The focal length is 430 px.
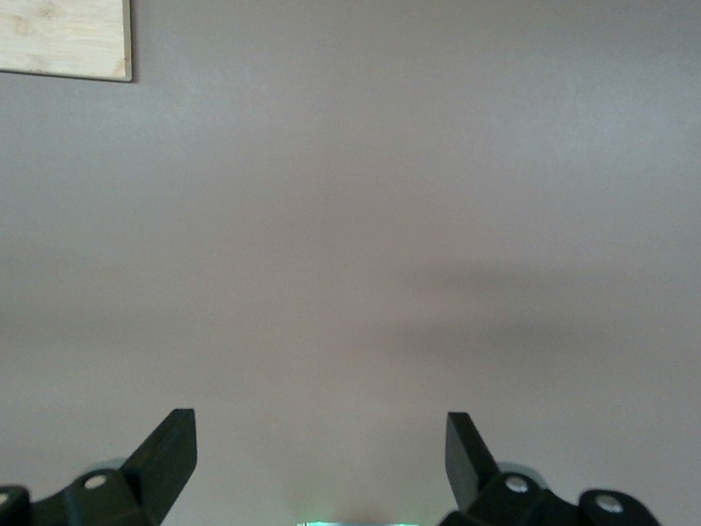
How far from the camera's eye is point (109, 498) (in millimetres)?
99

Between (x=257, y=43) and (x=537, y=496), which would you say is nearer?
(x=537, y=496)

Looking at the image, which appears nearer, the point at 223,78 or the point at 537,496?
the point at 537,496

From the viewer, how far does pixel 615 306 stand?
589 mm

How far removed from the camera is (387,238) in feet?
1.832

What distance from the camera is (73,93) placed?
0.506 meters

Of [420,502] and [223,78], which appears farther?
[420,502]

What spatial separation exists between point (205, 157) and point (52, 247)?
232mm

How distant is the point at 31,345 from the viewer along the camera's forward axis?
0.573m

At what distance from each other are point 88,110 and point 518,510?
1.952 feet

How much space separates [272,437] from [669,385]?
1.927 feet

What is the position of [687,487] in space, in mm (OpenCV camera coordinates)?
(524, 350, 656)

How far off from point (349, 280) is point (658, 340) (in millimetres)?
452

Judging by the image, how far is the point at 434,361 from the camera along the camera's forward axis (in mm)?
598

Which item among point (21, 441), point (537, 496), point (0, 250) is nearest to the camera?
point (537, 496)

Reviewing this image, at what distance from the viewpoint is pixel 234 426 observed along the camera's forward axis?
2.003ft

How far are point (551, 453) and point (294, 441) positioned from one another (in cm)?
38.7

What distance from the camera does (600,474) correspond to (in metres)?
0.648

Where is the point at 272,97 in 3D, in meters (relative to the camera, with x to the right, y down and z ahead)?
(-0.094, -0.200, 0.515)

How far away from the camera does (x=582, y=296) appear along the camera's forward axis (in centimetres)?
58.5

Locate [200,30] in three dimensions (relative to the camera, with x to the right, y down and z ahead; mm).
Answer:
(-176, -272, 496)

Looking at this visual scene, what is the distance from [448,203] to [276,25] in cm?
29.8

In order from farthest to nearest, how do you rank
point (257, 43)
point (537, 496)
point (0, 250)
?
point (0, 250) → point (257, 43) → point (537, 496)
